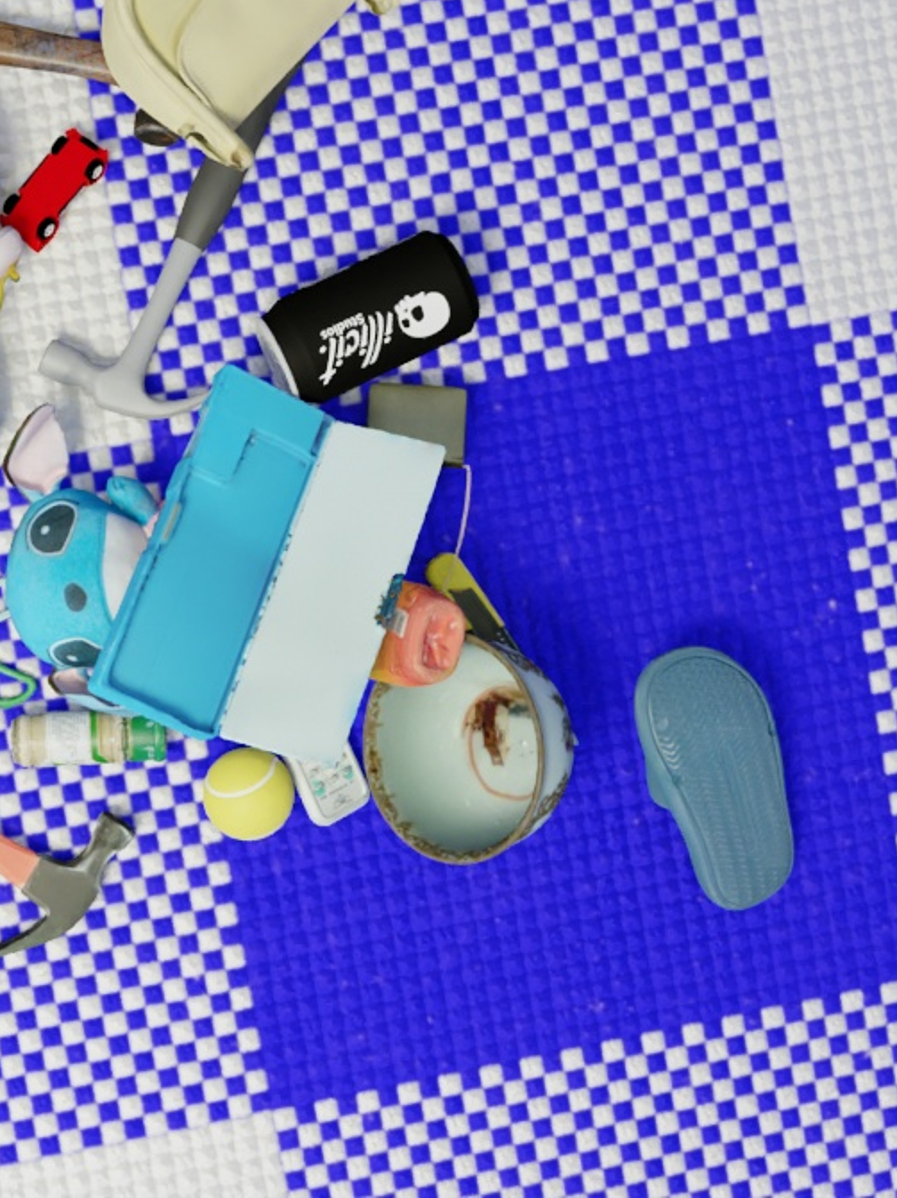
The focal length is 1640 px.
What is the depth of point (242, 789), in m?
1.14
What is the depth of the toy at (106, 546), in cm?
114.4
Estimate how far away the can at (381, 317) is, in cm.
116.1
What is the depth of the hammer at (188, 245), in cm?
117.7
